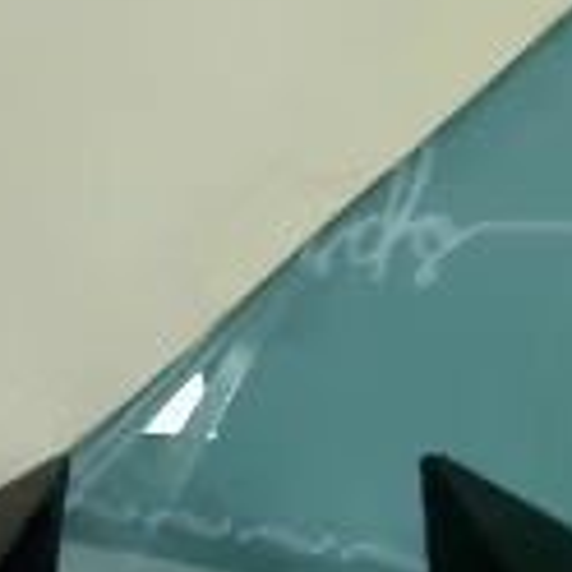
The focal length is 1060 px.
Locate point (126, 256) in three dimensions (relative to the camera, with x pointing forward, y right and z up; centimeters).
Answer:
(30.4, -4.6, 0.9)

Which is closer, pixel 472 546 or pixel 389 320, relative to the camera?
pixel 472 546

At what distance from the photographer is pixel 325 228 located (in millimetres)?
278

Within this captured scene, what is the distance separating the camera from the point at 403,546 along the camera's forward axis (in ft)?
0.986

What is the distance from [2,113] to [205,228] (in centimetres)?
6.9

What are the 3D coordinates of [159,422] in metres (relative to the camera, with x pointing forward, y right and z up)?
(0.326, -0.039, -0.042)

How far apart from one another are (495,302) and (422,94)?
55mm

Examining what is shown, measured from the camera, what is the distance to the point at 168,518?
0.339 meters

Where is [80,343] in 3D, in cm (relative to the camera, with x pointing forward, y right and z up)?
(32.3, -6.3, -1.8)

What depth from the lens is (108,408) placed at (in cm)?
33.0

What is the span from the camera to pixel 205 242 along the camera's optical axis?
29.2cm

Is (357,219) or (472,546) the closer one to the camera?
(472,546)

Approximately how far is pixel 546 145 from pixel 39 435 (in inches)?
7.35

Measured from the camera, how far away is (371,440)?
0.969 feet

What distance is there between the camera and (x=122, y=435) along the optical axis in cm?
33.4

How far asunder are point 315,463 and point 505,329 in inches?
2.86

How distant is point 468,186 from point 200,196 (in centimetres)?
7.3

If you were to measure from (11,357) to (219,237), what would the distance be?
9.1 cm

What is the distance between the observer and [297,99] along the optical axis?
0.265 meters

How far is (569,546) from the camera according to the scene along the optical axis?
154 mm
